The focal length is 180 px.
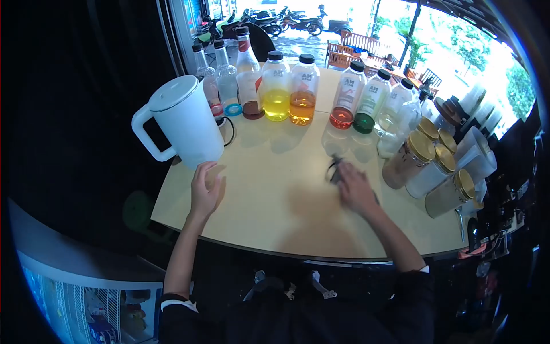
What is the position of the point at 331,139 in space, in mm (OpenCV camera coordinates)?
(170, -120, 535)

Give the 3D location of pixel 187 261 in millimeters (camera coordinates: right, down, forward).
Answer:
(-200, 186, 320)

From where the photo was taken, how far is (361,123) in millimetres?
549

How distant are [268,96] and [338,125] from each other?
25.2cm

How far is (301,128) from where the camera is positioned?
55.5cm

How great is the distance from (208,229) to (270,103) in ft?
1.415

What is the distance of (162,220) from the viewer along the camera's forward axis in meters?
0.395

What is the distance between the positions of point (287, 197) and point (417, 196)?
419 mm

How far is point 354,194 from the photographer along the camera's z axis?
1.310 feet

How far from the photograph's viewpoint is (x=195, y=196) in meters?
0.376

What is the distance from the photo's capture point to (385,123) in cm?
49.5

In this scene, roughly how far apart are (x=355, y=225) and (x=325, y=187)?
0.126 metres

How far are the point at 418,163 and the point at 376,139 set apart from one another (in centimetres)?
23.4

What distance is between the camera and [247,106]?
55.6 centimetres

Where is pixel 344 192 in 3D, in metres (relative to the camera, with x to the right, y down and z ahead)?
(0.168, 0.039, 0.423)

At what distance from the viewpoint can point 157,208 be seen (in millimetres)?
414

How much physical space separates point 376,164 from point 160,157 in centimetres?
63.1

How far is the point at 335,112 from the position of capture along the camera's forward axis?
56.2cm
